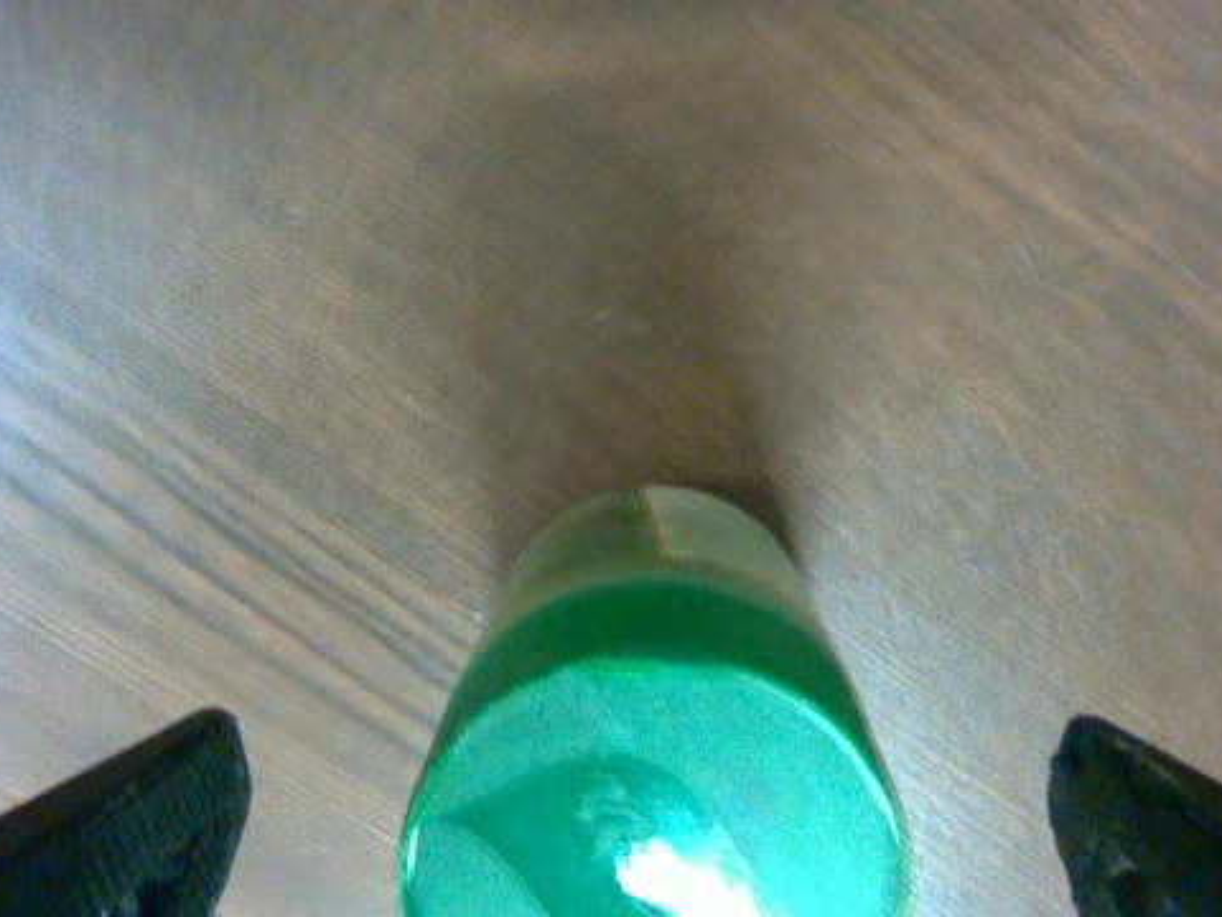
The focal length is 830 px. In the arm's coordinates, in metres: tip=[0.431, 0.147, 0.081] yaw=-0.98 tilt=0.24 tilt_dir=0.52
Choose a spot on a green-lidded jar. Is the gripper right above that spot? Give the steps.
Green-lidded jar: at (655, 780)
Spot straight below the gripper: (642, 729)
Gap right in the image: about 0.002 m
Gap up in the image: about -0.006 m
Image right, in the arm's axes = (cos(yaw), sin(yaw)) = (cos(-0.98), sin(-0.98)) = (0.557, -0.830)
Image up, in the arm's axes = (-sin(yaw), cos(yaw)) = (0.830, 0.557)
Move = gap right * image right + gap up * image up = 0.002 * (0.557, -0.830) + (-0.006) * (0.830, 0.557) = (-0.004, -0.005) m
Target = tip + move = (0.431, 0.147) + (-0.004, -0.005) = (0.427, 0.142) m
Distance to move = sqrt((-0.004)^2 + (-0.005)^2) = 0.006 m
Lined up (within 0.02 m)? 0.006 < 0.02, so yes
